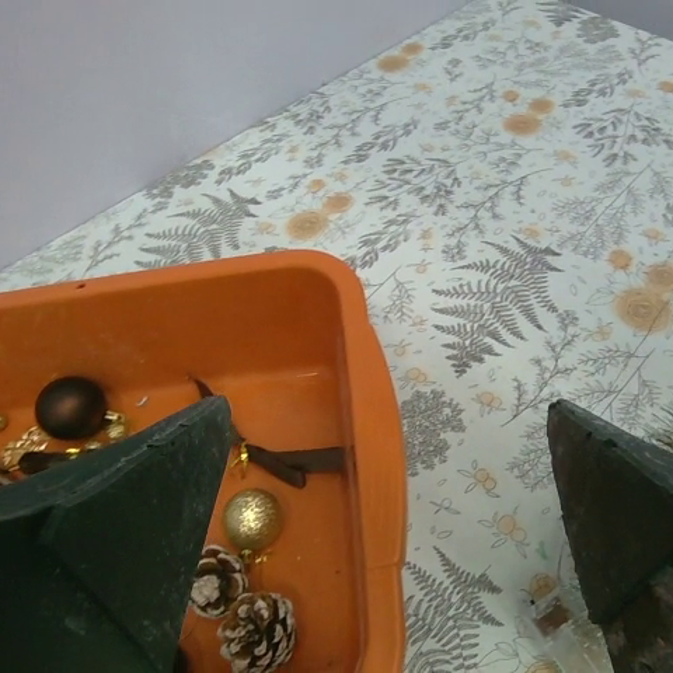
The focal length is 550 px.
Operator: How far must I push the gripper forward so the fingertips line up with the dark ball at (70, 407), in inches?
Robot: 5.2 in.
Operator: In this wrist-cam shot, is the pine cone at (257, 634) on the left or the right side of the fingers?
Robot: Left.
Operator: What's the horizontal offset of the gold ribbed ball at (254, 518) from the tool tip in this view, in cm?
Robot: 8.3 cm left.
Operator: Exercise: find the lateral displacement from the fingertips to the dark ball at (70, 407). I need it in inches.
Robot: 9.0 in left.
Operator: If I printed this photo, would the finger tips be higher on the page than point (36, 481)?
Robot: Yes.
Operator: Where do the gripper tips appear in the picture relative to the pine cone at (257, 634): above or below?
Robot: Above.
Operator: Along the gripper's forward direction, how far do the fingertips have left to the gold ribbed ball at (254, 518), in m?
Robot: 0.053 m.
